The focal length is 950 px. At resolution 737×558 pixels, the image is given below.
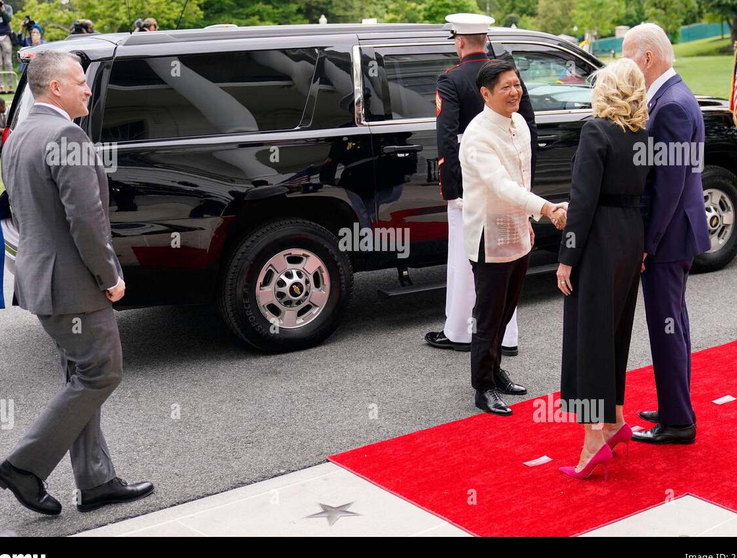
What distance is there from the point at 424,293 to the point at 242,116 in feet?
8.91

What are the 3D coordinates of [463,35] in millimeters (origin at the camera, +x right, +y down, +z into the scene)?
(617, -1581, 6152)

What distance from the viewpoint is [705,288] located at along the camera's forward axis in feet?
26.4

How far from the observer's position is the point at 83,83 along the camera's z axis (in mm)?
4321

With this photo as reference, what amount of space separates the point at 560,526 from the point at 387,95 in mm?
3735

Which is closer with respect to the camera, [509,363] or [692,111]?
[692,111]

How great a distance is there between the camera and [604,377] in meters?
4.52

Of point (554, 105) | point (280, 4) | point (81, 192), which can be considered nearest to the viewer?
point (81, 192)

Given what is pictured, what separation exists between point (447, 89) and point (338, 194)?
43.4 inches

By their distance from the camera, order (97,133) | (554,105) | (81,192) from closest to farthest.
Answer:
(81,192) → (97,133) → (554,105)

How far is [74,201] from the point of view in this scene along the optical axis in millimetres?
4048

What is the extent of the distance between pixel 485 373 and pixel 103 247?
2.43 m

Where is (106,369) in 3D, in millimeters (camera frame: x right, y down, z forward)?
(-1198, 412, 4347)

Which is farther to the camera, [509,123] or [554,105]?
[554,105]

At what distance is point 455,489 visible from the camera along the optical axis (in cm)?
452

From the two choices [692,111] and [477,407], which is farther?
[477,407]

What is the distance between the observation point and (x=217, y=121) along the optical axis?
631 centimetres

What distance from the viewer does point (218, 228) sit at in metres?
6.26

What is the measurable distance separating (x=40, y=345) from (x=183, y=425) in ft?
7.25

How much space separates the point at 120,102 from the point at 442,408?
2808 mm

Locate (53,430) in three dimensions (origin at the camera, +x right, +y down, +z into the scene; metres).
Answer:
(-1.42, 0.68, 4.30)

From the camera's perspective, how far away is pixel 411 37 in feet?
23.3

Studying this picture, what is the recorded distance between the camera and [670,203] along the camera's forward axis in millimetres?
4621
